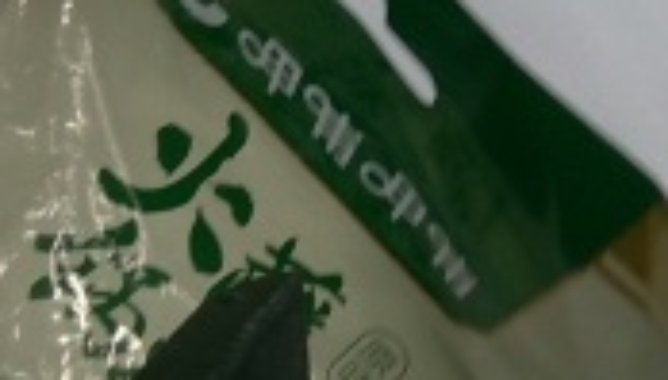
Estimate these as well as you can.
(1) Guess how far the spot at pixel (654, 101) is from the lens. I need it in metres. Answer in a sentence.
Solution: The spot at pixel (654, 101) is at a depth of 0.24 metres.
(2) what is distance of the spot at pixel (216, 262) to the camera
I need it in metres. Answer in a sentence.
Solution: The spot at pixel (216, 262) sits 0.14 metres from the camera.
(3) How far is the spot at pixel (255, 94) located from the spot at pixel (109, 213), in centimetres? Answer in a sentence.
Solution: The straight-line distance between the spot at pixel (255, 94) and the spot at pixel (109, 213) is 4 centimetres.
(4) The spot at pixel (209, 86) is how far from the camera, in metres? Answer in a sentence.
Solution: The camera is separated from the spot at pixel (209, 86) by 0.13 metres.
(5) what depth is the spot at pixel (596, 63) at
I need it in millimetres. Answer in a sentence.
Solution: Seen from the camera, the spot at pixel (596, 63) lies at a depth of 249 millimetres.
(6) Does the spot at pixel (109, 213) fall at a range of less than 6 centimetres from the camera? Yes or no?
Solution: no
